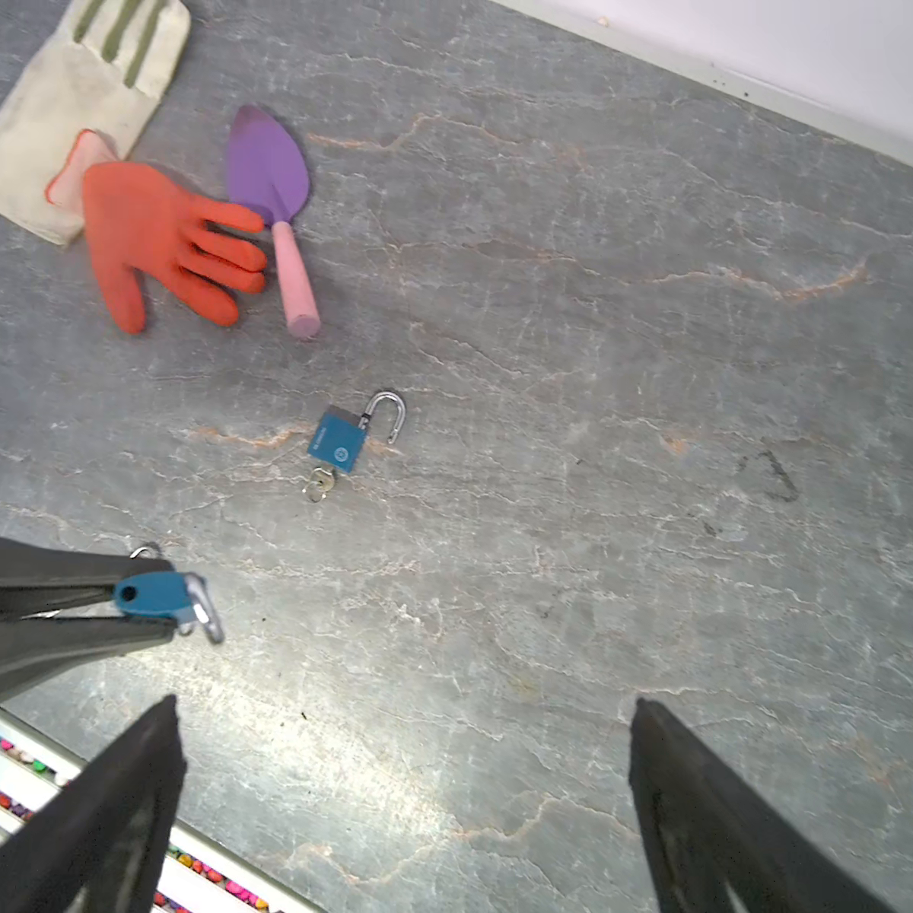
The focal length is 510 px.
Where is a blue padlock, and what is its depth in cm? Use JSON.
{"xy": [338, 439], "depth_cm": 40.4}
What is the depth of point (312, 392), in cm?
42.6
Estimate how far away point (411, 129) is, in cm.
46.5
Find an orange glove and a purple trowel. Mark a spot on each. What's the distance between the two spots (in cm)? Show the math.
Orange glove: at (150, 233), depth ≈ 43.3 cm
Purple trowel: at (267, 173), depth ≈ 45.3 cm
Gap across the image ≈ 11.0 cm
Depth gap = 45.3 - 43.3 = 2.0 cm
Straight-line distance = sqrt(gap across the image^2 + depth gap^2) = sqrt(11.0^2 + 2.0^2) = 11.2 cm
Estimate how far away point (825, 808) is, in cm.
36.2
